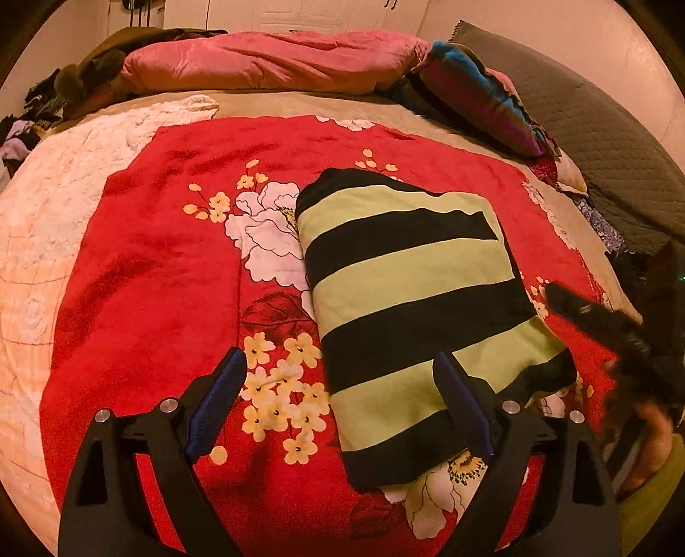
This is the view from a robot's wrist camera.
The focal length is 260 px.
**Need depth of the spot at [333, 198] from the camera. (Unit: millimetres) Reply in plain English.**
Measured from the camera, the spot at [333, 198] is 219 millimetres away.

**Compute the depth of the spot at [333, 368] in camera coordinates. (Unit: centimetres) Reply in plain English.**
The z-distance from the camera to the spot at [333, 368] is 16.8 centimetres.

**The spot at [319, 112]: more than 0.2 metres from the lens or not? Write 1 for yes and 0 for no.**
1

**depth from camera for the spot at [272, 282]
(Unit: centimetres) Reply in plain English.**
The spot at [272, 282] is at a depth of 22.8 centimetres.

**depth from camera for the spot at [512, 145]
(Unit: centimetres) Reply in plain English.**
The spot at [512, 145] appears at a camera distance of 64.4 centimetres.

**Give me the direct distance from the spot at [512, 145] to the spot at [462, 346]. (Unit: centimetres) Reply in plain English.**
The spot at [462, 346] lies at a distance from the spot at [512, 145] of about 84.8 centimetres.

